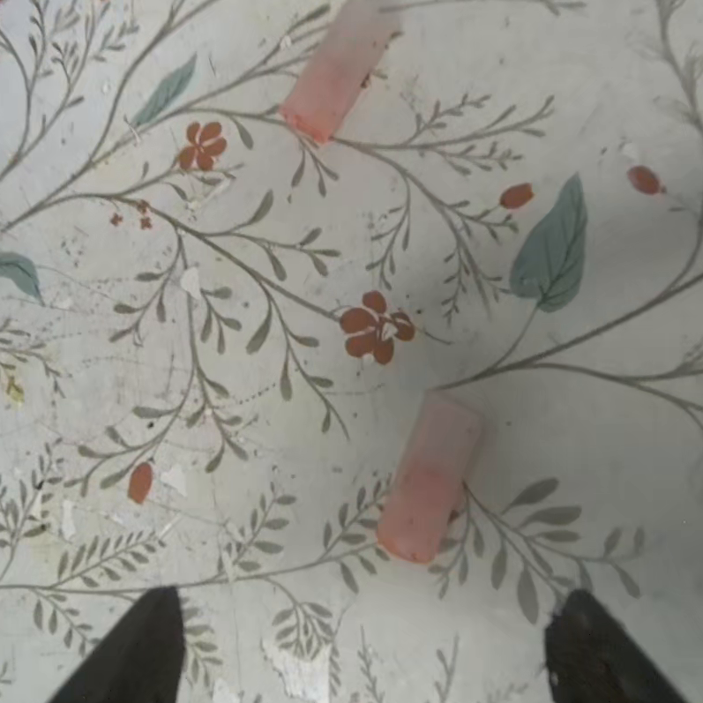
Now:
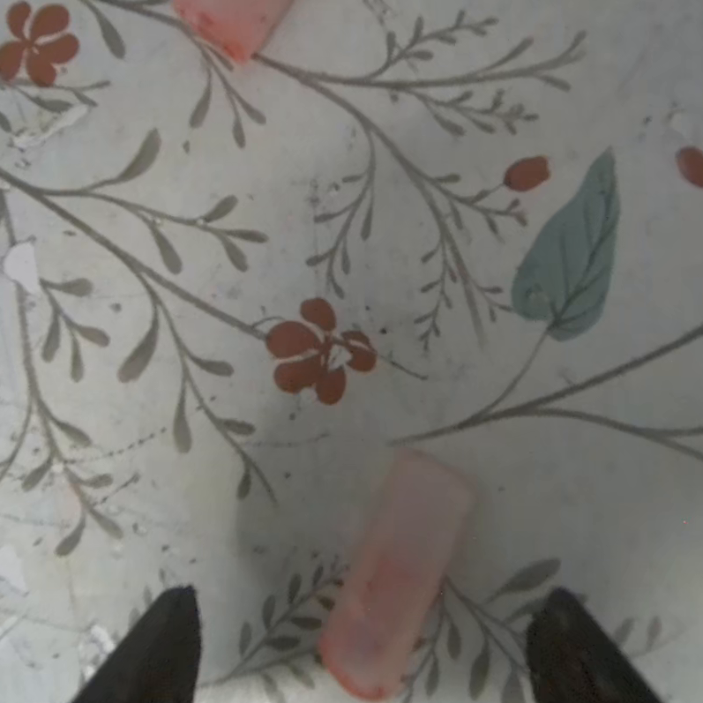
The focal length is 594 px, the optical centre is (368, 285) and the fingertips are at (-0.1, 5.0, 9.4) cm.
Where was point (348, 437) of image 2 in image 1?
[396, 387]
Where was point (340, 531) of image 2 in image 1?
[391, 455]
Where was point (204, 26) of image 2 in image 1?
[299, 124]
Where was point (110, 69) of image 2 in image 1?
[244, 156]
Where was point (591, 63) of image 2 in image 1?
[559, 116]
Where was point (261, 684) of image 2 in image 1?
[339, 570]
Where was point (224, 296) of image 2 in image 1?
[313, 294]
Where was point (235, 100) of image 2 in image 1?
[319, 166]
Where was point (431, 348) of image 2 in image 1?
[453, 322]
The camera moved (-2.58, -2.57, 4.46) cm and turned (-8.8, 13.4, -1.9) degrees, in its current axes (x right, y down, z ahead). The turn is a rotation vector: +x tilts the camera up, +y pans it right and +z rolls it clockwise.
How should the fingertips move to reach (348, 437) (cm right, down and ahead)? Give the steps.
Match in image 1: (396, 387)
Lens distortion: small
With the camera's turn undone = (396, 387) rotated by (8.8, -13.4, 1.9) degrees = (254, 294)
Shift in y = 294 - 437 = -143 px
Pixels from centre = 294 - 285 = 9 px
Depth = (focal length × move down - pixels from centre × move ahead) / shift = (594 × (-2.57) - 9 × 4.46) / (-143) = (-1526.58 - 40.14) / (-143) = -1566.72 / (-143) = 11.0 cm
Right of the camera ≈ -0.4 cm
Down from the camera ≈ 2.6 cm
From the fingertips = (right, down, depth) - fingertips = (-0.4, 2.6, 11.0) - (-0.1, 5.0, 9.4) = (-0.3, -2.4, 1.6) cm
Between the fingers? no
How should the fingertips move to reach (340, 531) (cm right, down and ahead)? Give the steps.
Match in image 1: (391, 455)
Lens distortion: small
With the camera's turn undone = (391, 455) rotated by (8.8, -13.4, 1.9) degrees = (248, 360)
Shift in y = 360 - 531 = -171 px
Pixels from centre = 360 - 285 = 75 px
Depth = (focal length × move down - pixels from centre × move ahead) / shift = (594 × (-2.57) - 75 × 4.46) / (-171) = (-1526.58 - 334.5) / (-171) = -1861.08 / (-171) = 10.9 cm
Right of the camera ≈ -0.5 cm
Down from the camera ≈ 4.2 cm
From the fingertips = (right, down, depth) - fingertips = (-0.5, 4.2, 10.9) - (-0.1, 5.0, 9.4) = (-0.4, -0.8, 1.5) cm
Between the fingers? no
